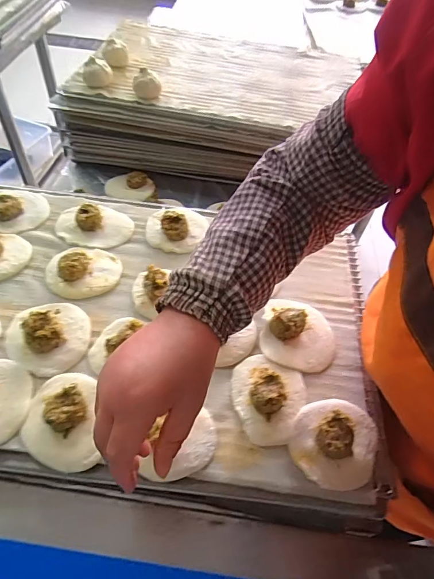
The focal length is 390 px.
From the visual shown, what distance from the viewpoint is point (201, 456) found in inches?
15.35

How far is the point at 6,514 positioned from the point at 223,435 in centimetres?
23.2

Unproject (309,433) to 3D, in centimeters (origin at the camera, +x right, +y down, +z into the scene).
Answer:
(9.7, 15.2, 40.7)

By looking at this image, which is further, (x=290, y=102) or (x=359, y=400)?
(x=290, y=102)

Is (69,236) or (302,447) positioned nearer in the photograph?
(302,447)

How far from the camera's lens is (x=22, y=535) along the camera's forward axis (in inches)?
14.93

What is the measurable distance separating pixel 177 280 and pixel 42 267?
0.301 m

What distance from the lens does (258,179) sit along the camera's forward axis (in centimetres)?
35.4

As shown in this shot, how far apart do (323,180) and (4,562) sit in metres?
0.459

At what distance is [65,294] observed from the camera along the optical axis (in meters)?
0.504

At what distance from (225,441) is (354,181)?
0.283m

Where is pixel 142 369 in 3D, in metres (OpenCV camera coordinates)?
(-0.052, 0.055, 0.265)

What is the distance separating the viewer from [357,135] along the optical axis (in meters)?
0.290

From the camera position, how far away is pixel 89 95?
29.64 inches

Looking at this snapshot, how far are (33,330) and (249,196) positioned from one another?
0.934 ft

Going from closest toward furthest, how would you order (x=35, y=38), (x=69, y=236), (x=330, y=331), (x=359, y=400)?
(x=359, y=400) < (x=330, y=331) < (x=69, y=236) < (x=35, y=38)

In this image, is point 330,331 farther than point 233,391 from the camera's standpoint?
Yes

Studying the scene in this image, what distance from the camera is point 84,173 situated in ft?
2.625

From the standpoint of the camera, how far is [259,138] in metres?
0.742

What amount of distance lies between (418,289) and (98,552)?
378 mm

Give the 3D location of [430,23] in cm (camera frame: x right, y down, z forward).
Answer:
(11.2, -13.9, 20.1)

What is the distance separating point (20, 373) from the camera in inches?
17.01

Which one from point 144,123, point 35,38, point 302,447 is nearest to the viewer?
point 302,447
